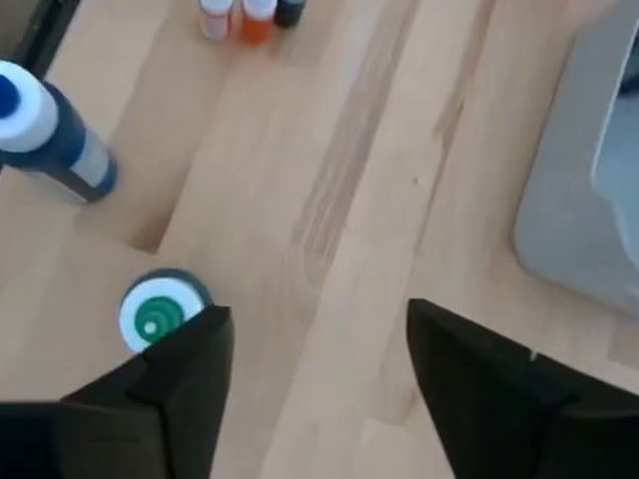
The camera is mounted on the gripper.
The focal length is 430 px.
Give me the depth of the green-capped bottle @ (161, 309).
0.134 m
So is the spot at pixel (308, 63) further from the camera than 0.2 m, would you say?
Yes
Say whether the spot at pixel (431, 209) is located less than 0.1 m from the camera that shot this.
No
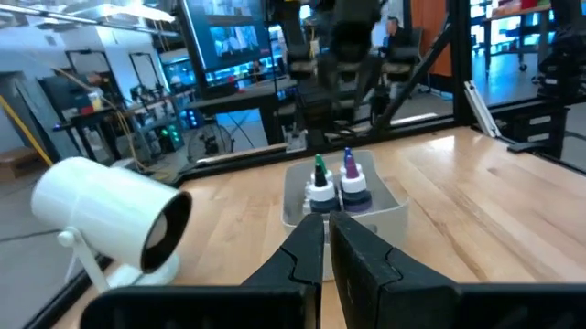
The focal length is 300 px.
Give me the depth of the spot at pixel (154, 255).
0.376 m
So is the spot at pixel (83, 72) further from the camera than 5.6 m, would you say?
No
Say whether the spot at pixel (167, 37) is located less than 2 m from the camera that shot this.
No
